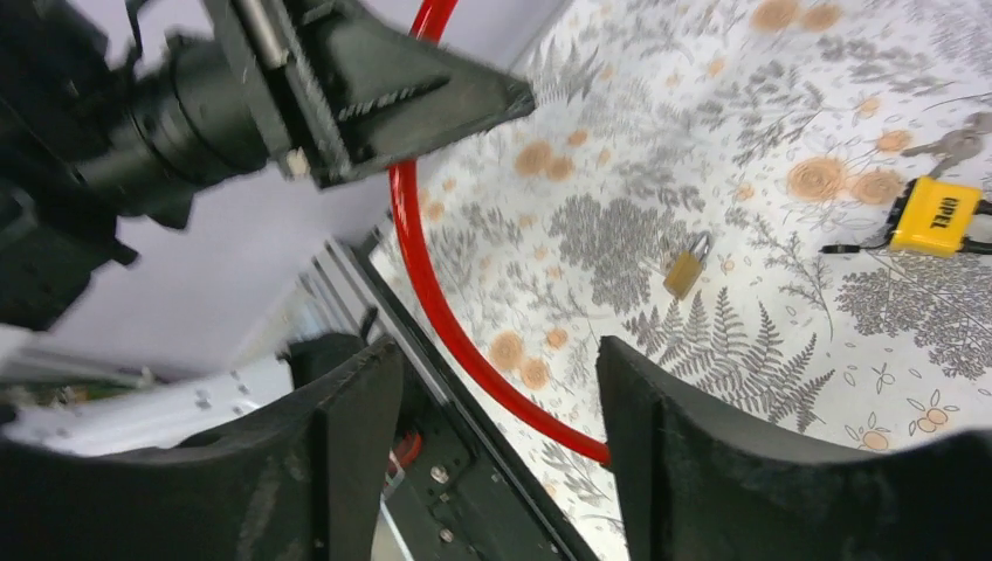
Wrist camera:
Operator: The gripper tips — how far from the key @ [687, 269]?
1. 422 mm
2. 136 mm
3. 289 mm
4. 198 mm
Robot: 3. 289 mm
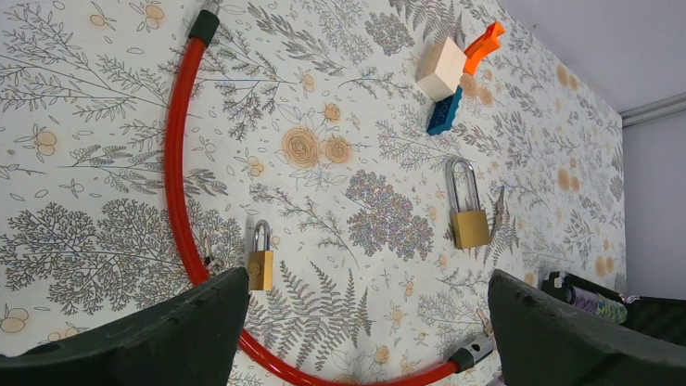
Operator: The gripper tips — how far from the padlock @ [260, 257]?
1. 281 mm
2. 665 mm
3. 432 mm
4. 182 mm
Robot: 4. 182 mm
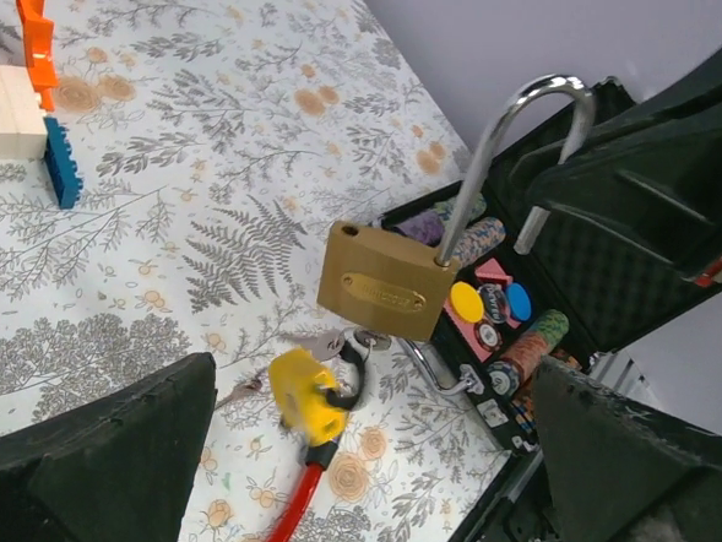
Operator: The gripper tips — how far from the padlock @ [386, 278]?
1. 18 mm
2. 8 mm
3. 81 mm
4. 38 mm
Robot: 3. 81 mm
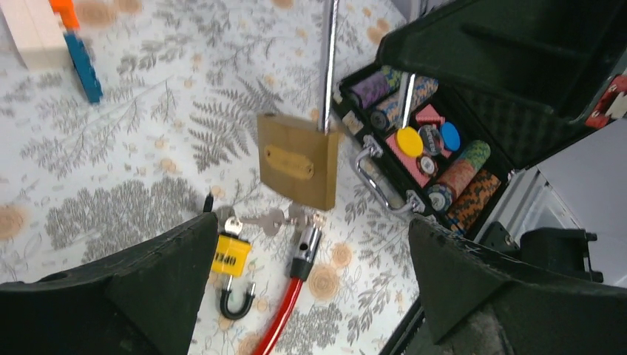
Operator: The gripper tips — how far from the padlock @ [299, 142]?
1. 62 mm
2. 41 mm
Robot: 2. 41 mm
